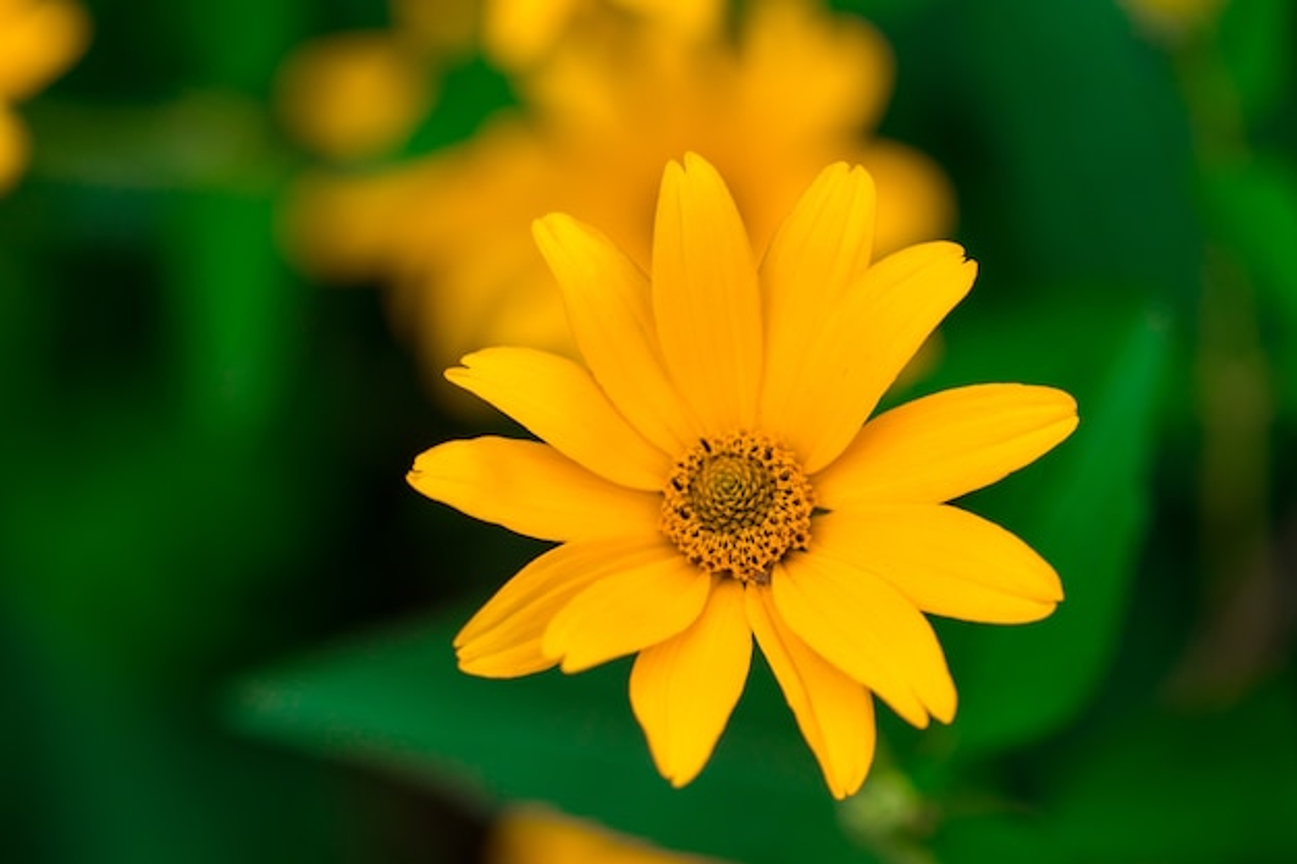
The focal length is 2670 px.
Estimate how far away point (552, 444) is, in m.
0.259
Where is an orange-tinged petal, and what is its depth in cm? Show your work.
Location: (811, 291)
Edges: (773, 434), (844, 164)
Size in the image = √((844 − 773)² + (434 − 164)²) = 279 px
True size ≈ 2.7 cm
Distance from the camera = focal length × true size ÷ size in the image = 2670 × 2.7 ÷ 279 = 25.8 cm
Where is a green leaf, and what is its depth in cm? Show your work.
Location: (1065, 514)
Edges: (1020, 742), (1103, 295)
Size in the image = √((1103 − 1020)² + (742 − 295)²) = 455 px
True size ≈ 5.2 cm
Distance from the camera = focal length × true size ÷ size in the image = 2670 × 5.2 ÷ 455 = 30.5 cm
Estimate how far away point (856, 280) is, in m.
0.255
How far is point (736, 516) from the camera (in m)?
0.262
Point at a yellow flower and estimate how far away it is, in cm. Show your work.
Location: (744, 477)
Edges: (477, 353), (1049, 608)
Size in the image = √((1049 − 477)² + (608 − 353)²) = 626 px
True size ≈ 6.0 cm
Distance from the camera = focal length × true size ÷ size in the image = 2670 × 6.0 ÷ 626 = 25.6 cm
